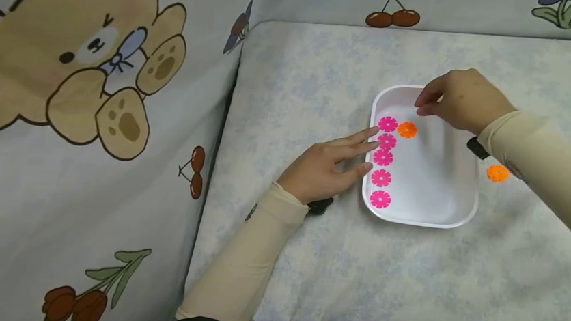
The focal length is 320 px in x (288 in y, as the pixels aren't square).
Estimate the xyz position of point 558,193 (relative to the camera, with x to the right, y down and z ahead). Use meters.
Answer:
(0.275, 0.036, 0.294)

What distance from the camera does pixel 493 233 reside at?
1.483 feet

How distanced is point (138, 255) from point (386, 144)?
40.4 centimetres

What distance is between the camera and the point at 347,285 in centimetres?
46.4

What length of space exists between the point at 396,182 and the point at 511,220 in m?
0.184

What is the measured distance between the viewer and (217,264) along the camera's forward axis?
45.1 centimetres

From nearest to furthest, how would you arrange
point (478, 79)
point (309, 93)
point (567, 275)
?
point (478, 79) < point (567, 275) < point (309, 93)

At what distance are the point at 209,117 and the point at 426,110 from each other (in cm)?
36.7

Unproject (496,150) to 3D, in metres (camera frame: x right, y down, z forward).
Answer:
(0.238, -0.012, 0.338)

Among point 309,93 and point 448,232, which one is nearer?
point 448,232

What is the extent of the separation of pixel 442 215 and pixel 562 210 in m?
0.184

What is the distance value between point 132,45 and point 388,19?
0.492 meters

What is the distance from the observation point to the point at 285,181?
0.450 metres

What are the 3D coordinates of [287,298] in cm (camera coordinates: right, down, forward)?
(0.4, 23.1, 48.0)

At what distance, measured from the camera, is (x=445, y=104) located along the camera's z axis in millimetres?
406

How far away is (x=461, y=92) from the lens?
367 mm

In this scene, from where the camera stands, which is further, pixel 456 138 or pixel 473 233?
pixel 456 138

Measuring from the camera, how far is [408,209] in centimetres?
48.1

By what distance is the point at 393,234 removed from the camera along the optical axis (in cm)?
48.6

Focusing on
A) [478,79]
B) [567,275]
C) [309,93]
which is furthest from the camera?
[309,93]

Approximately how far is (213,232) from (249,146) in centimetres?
17.2

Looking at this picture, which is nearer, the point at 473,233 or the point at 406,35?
the point at 473,233

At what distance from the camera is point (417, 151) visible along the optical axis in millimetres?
519
